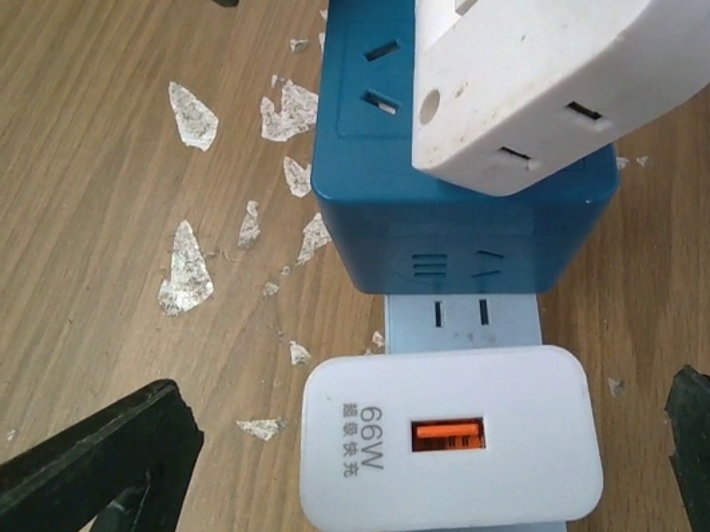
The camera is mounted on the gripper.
Is the white adapter at <571, 23> located right or left of the gripper in the camera view?
Answer: right
Judging by depth from the camera, is the white adapter at <571, 23> farther or closer than the pale blue power strip at <444, 321>?
Answer: closer
Which way along the image's horizontal axis does the white adapter at <571, 23> need to go to meet the pale blue power strip at <444, 321>? Reply with left or right.
Answer: left
In this image, which way should the gripper move vertically to get farther from the white adapter at <571, 23>? Answer up or down.
Answer: down
